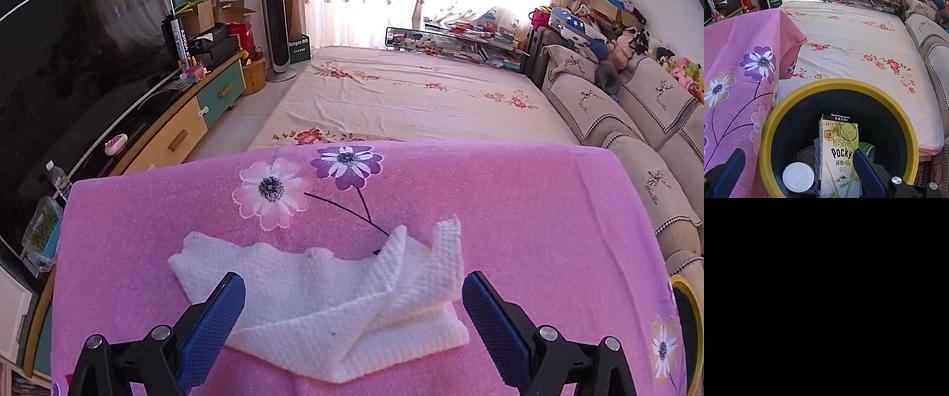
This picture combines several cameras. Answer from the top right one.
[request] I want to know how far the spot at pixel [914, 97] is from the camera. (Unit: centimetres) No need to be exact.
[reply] Looks like 85cm.
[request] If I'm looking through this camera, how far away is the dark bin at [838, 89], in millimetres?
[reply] Close to 247mm.
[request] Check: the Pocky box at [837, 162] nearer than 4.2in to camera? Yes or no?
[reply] No
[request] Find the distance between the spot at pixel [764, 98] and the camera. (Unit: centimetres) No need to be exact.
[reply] It's roughly 18cm from the lens.
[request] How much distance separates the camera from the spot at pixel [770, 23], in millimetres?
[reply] Around 254mm.
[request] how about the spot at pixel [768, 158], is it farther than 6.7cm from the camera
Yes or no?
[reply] Yes
